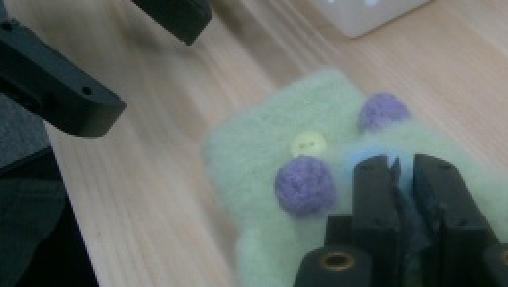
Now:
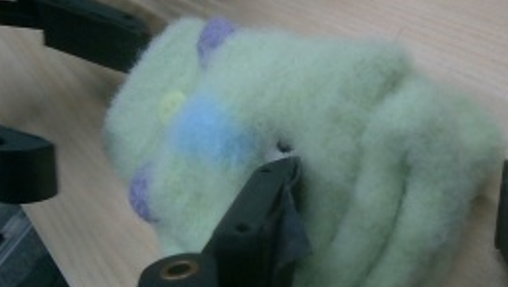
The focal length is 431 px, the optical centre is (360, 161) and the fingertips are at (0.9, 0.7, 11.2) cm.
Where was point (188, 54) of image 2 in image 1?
[334, 105]
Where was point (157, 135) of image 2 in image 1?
[278, 163]
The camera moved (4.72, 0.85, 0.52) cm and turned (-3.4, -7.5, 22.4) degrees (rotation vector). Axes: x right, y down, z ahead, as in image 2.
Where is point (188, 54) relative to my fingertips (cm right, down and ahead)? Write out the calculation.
Match in image 1: (334, 105)
Lens distortion: small
Without the rotation = (334, 105) rotated by (3.4, 7.5, -22.4) degrees = (365, 83)
Parallax in x = 365 - 188 = 177 px
Pixels from centre = 365 - 360 = 5 px
Depth = (focal length × move right - pixels from centre × move ahead) / parallax = (431 × 4.72 - 5 × 0.52) / 177 = (2034.32 - 2.6) / 177 = 2031.72 / 177 = 11.5 cm
Right of the camera = (x - centre x) × depth / focal length = (188 - 360) × 11.5 / 431 = -4.6 cm
Down from the camera = (y - centre y) × depth / focal length = (54 - 161) × 11.5 / 431 = -2.9 cm
Offset = (right, down, depth) - fingertips = (-4.6, -2.9, 11.5) - (0.9, 0.7, 11.2) = (-5.5, -3.6, 0.3) cm
Between the fingers? no
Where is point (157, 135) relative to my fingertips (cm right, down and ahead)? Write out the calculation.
Match in image 1: (278, 163)
Lens distortion: small
Without the rotation = (278, 163) rotated by (3.4, 7.5, -22.4) degrees = (336, 158)
Parallax in x = 336 - 157 = 179 px
Pixels from centre = 336 - 360 = -24 px
Depth = (focal length × move right - pixels from centre × move ahead) / parallax = (431 × 4.72 - (-24) × 0.52) / 179 = (2034.32 - (-12.48)) / 179 = 2046.8 / 179 = 11.4 cm
Right of the camera = (x - centre x) × depth / focal length = (157 - 360) × 11.4 / 431 = -5.4 cm
Down from the camera = (y - centre y) × depth / focal length = (135 - 161) × 11.4 / 431 = -0.7 cm
Offset = (right, down, depth) - fingertips = (-5.4, -0.7, 11.4) - (0.9, 0.7, 11.2) = (-6.3, -1.4, 0.2) cm
Between the fingers? no
